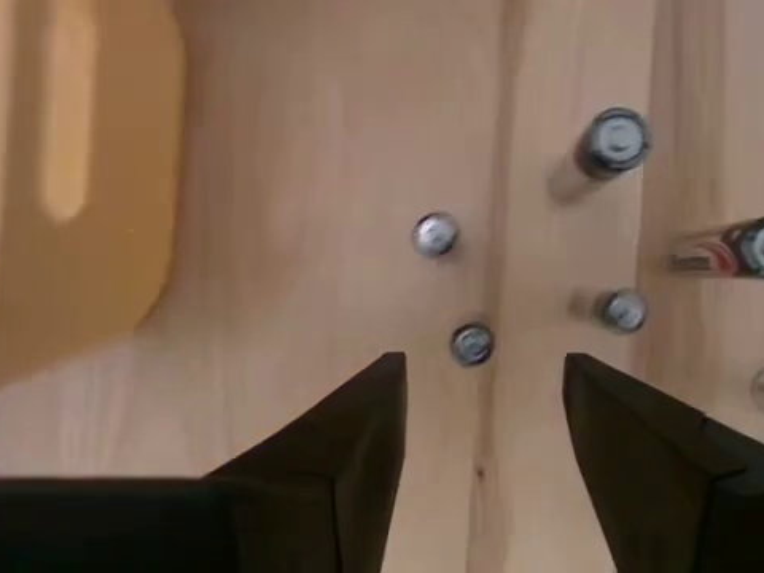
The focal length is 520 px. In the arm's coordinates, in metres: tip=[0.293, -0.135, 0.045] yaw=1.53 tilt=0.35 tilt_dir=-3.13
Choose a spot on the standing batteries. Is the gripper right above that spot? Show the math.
Standing batteries: at (471, 344)
Going straight down, the gripper lands at: (479, 354)
Gap right in the image ≈ -0.003 m
Gap up in the image ≈ 0.004 m
Image right, in the arm's axes = (cos(yaw), sin(yaw)) = (cos(1.53), sin(1.53)) = (0.041, 0.999)
Image up, in the arm's axes = (-sin(yaw), cos(yaw)) = (-0.999, 0.041)
Move = gap right × image right + gap up × image up = -0.003 × (0.041, 0.999) + 0.004 × (-0.999, 0.041) = (-0.004, -0.003) m
Goal = tip + move = (0.293, -0.135) + (-0.004, -0.003) = (0.289, -0.138) m
Distance to move = √((-0.004)² + (-0.003)²) = 0.005 m
Lined up (within 0.02 m)? 0.005 < 0.02, so yes
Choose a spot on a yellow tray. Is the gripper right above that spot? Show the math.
Yellow tray: at (74, 207)
Going straight down, the gripper lands at: (479, 354)
Gap right in the image ≈ -0.097 m
Gap up in the image ≈ 0.039 m
Image right, in the arm's axes = (cos(yaw), sin(yaw)) = (cos(1.53), sin(1.53)) = (0.041, 0.999)
Image up, in the arm's axes = (-sin(yaw), cos(yaw)) = (-0.999, 0.041)
Move = gap right × image right + gap up × image up = -0.097 × (0.041, 0.999) + 0.039 × (-0.999, 0.041) = (-0.043, -0.095) m
Goal = tip + move = (0.293, -0.135) + (-0.043, -0.095) = (0.250, -0.230) m
Distance to move = √((-0.043)² + (-0.095)²) = 0.104 m
Lined up (within 0.02 m)? 0.104 ≥ 0.02, so no
